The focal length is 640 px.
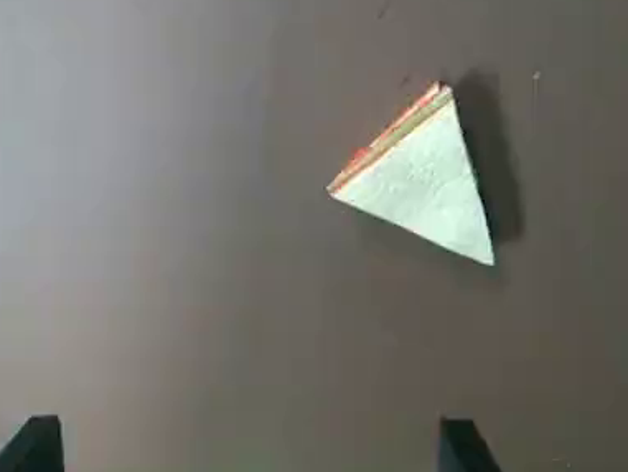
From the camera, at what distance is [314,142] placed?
1.727 feet

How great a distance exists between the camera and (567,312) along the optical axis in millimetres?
584

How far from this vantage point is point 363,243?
560mm

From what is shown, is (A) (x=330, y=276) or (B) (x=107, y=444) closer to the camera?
(A) (x=330, y=276)

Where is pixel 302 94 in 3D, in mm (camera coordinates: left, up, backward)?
(10, 114, -511)

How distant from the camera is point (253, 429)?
2.078 feet

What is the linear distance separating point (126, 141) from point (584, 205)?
389 millimetres

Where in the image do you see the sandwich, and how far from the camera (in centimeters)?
[421, 174], 49.0 centimeters

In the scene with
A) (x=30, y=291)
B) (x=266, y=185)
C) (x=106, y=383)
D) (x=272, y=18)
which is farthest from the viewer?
(x=106, y=383)

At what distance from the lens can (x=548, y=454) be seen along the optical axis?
2.107 ft

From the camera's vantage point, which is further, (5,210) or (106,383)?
(106,383)

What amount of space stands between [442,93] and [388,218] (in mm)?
105

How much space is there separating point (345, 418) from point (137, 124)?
1.110ft

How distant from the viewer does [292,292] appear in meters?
0.578

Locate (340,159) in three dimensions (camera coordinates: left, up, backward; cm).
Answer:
(-2.2, 6.4, -53.2)

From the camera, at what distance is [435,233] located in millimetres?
510

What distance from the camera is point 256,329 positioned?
0.592 m

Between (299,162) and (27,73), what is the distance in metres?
0.233
